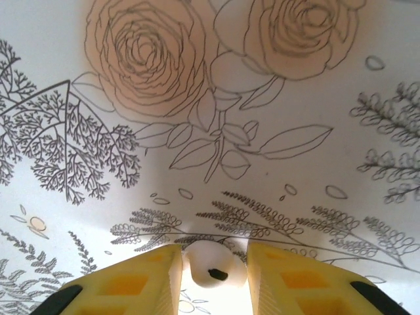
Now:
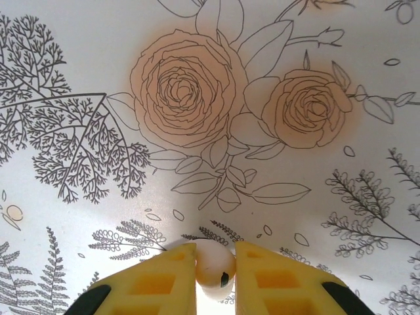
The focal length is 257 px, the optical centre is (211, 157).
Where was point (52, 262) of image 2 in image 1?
[85, 263]
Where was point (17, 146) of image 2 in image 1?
[14, 159]
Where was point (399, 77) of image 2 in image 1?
out of view
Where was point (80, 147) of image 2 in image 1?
[67, 145]
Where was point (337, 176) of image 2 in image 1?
[365, 101]
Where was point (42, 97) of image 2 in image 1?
[15, 103]
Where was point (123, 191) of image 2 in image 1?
[123, 181]
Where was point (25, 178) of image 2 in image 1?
[33, 189]
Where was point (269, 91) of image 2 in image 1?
[245, 15]
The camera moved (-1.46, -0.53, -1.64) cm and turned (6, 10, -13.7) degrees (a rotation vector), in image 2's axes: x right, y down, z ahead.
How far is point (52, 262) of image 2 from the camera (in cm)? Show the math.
Match in image 1: (85, 263)
Lens distortion: small
Corrected for the turn = (85, 263) rotated by (-6, -10, 13.7) degrees = (-15, 266)
Disparity in x = -15 - 52 = -67 px
Pixels from centre = -15 - 211 = -226 px
Depth = (focal length * move right - pixels from centre * move ahead) / disparity = (257 * (-1.46) - (-226) * (-1.64)) / (-67) = (-375.22 - 370.64) / (-67) = -745.86 / (-67) = 11.1 cm
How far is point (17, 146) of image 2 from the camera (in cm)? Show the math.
Match in image 1: (14, 159)
Lens distortion: small
Corrected for the turn = (14, 159) rotated by (-6, -10, 13.7) degrees = (-65, 128)
Disparity in x = -65 - 17 = -82 px
Pixels from centre = -65 - 211 = -276 px
Depth = (focal length * move right - pixels from centre * move ahead) / disparity = (257 * (-1.46) - (-276) * (-1.64)) / (-82) = (-375.22 - 452.64) / (-82) = -827.86 / (-82) = 10.1 cm
